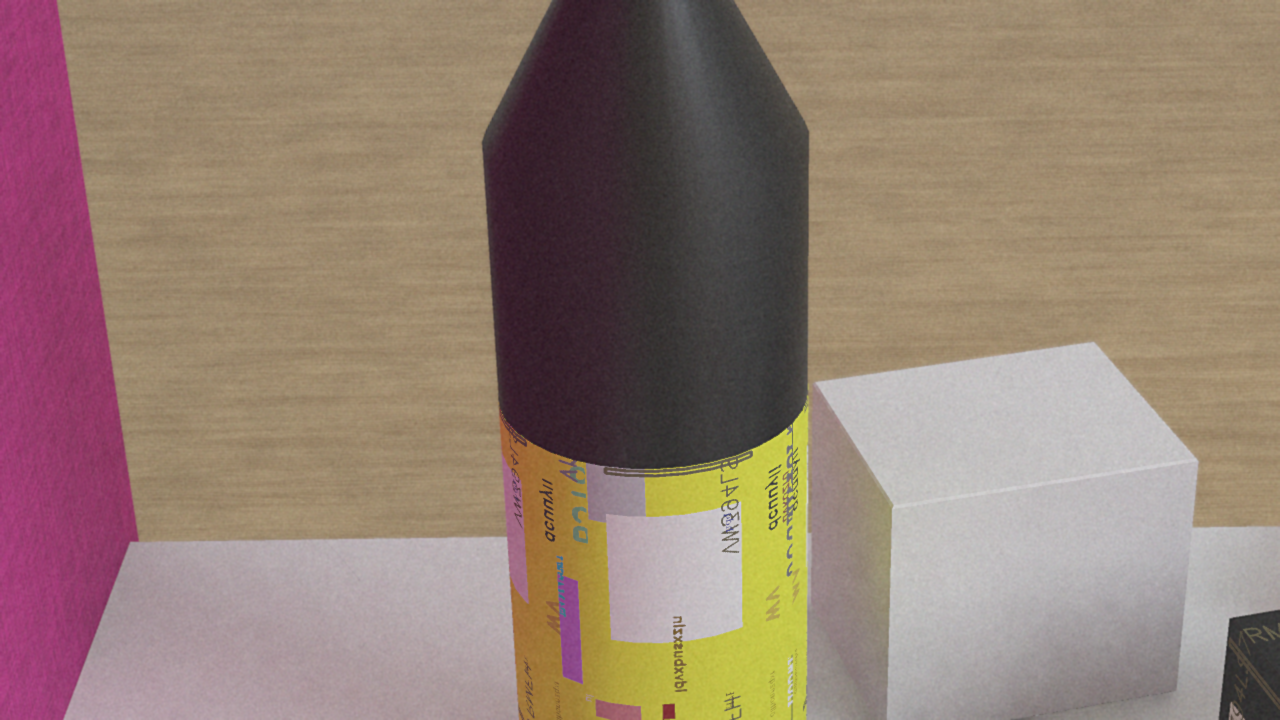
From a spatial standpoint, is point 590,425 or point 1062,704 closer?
point 590,425

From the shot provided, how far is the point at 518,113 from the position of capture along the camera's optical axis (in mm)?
626

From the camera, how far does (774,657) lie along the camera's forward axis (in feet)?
2.271

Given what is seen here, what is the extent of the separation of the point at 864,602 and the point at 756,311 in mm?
187

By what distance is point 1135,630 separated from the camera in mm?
791

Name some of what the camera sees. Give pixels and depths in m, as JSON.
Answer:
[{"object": "box", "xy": [999, 536], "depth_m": 0.759}]

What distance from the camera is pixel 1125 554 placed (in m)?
0.775

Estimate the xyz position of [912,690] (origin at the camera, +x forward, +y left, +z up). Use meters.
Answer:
(0.780, -0.088, -0.107)

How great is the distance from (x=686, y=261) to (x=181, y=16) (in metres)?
2.640

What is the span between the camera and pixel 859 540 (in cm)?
78.6

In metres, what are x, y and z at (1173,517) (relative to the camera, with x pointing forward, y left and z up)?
(0.772, -0.171, -0.051)

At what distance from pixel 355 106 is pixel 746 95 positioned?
228.5 cm

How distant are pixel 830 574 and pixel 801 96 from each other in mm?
2063

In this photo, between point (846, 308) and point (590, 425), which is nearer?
point (590, 425)

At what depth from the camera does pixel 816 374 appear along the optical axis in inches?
88.73

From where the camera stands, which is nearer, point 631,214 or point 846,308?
point 631,214

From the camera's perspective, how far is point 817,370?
7.416 ft

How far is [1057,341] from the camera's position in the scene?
2297 millimetres
